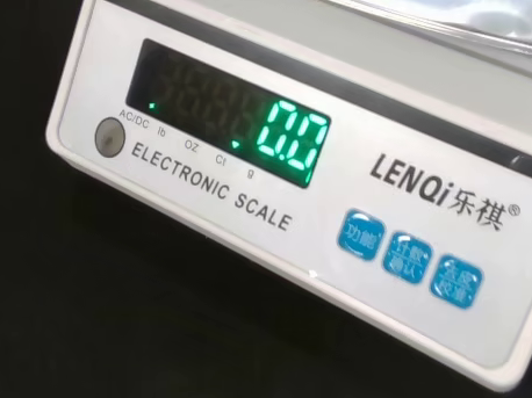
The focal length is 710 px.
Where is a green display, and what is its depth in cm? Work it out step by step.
Position in the image: (277, 134)
Endpoints: (212, 146), (241, 80)
Apparent span = sqrt((241 - 212)^2 + (146 - 80)^2) = 72 px
Real span ≈ 2.5 cm
Depth = focal length * real span / apparent span = 710 * 2.5 / 72 = 24.7 cm
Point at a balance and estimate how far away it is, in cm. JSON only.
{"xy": [393, 118], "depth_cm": 22.0}
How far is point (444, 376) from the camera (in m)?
0.233
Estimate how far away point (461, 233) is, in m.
0.213
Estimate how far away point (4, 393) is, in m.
0.253
